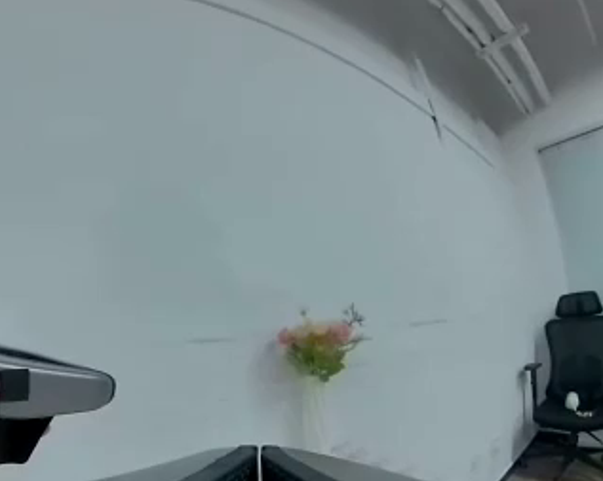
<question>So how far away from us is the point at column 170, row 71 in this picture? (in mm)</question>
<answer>I'd say 691 millimeters.</answer>
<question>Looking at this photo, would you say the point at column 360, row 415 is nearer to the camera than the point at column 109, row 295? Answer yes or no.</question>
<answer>No</answer>
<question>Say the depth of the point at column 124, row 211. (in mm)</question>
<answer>531 millimeters.</answer>
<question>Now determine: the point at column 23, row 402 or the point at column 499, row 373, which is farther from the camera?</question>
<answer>I'd go with the point at column 499, row 373.</answer>
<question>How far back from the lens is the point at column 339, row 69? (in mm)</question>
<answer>I'd estimate 1122 millimeters.</answer>
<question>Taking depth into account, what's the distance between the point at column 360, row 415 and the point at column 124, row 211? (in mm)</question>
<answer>Around 788 millimeters.</answer>
